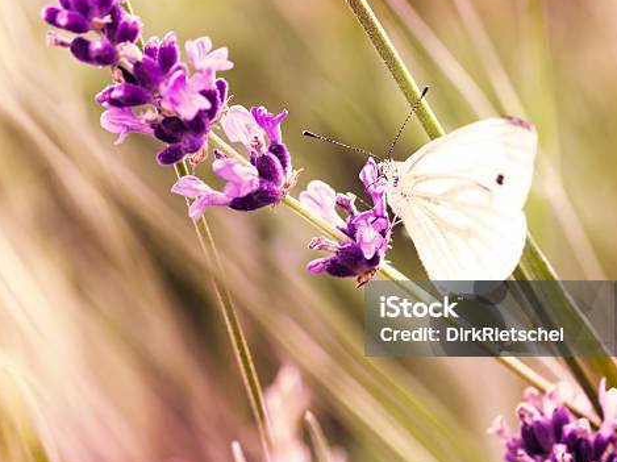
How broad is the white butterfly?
28 millimeters
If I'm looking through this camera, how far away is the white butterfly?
185 millimeters
